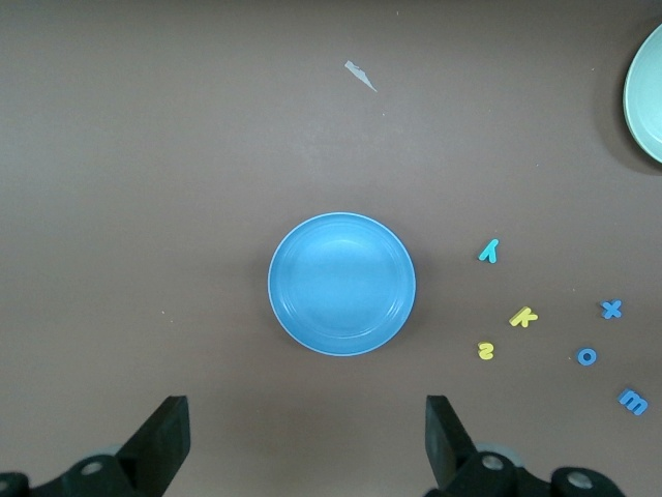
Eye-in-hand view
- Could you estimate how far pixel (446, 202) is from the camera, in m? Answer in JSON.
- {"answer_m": 0.539}
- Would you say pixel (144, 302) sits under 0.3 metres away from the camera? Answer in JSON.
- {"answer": false}
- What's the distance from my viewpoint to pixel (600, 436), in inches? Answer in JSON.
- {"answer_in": 22.9}
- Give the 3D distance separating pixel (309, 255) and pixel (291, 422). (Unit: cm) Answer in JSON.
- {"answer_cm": 25.8}
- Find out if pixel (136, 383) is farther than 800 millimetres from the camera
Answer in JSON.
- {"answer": false}
